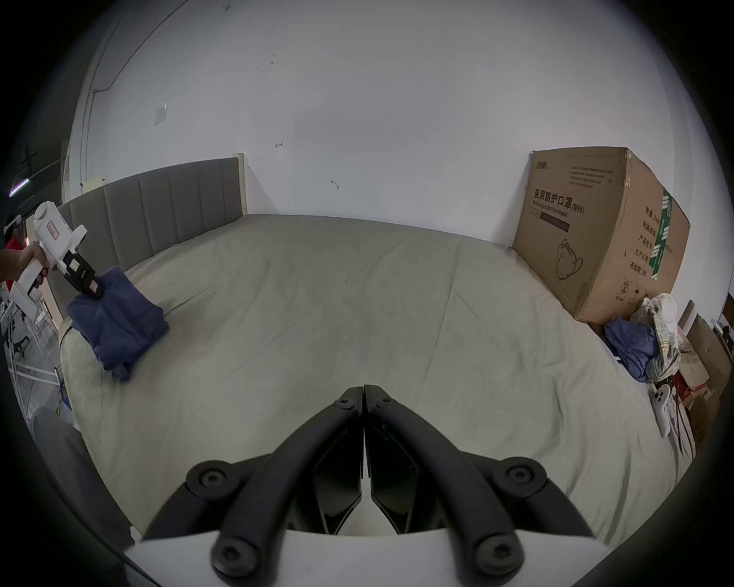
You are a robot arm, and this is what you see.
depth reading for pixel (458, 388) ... 260 millimeters
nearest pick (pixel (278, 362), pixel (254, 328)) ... pixel (278, 362)
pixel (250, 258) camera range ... 565 millimeters
